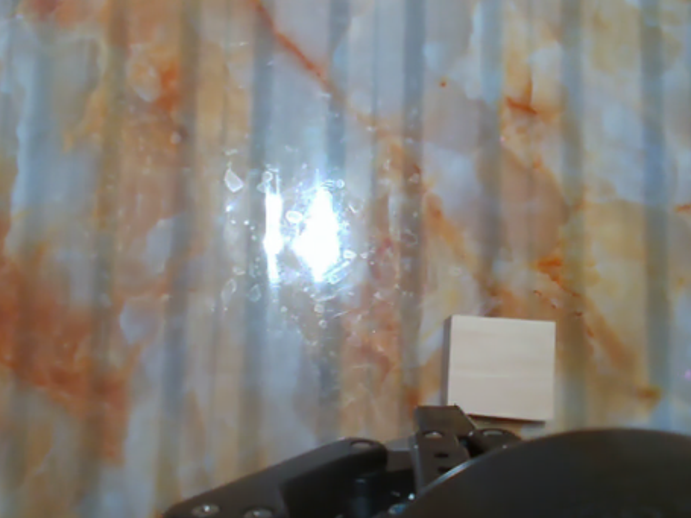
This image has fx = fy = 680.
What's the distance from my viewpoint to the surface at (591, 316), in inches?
Estimated at 15.3 inches.
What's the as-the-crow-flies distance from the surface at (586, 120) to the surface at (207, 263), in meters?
That's roughly 0.235 meters.
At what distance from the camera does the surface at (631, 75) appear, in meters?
Maybe 0.404 meters.
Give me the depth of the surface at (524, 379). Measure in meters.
That's 0.341 meters.
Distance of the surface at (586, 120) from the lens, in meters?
0.402 meters, roughly.
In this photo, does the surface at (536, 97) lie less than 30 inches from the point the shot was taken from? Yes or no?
yes
